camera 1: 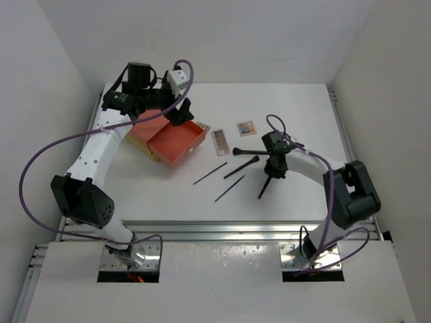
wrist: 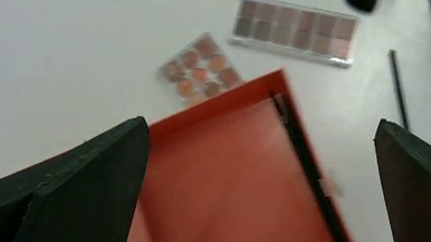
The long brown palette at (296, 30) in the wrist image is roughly 0.05 metres across.
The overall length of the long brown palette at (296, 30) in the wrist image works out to 0.12 metres.
